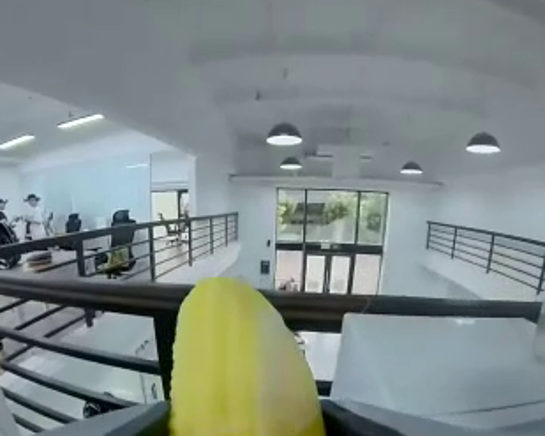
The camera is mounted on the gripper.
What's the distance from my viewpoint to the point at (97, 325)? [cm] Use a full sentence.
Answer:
The distance between the lens and the point at (97, 325) is 214.8 cm.
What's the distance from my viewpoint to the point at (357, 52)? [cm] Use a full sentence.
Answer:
The distance between the lens and the point at (357, 52) is 368.5 cm.
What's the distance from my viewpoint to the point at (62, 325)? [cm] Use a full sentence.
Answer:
The distance between the lens and the point at (62, 325) is 172.7 cm.
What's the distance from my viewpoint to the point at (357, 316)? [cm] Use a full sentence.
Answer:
The distance between the lens and the point at (357, 316) is 46.7 cm.
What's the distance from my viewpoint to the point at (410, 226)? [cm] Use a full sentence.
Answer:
The distance between the lens and the point at (410, 226) is 739.9 cm.
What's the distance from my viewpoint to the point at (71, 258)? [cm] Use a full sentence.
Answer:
The distance between the lens and the point at (71, 258) is 199.0 cm.
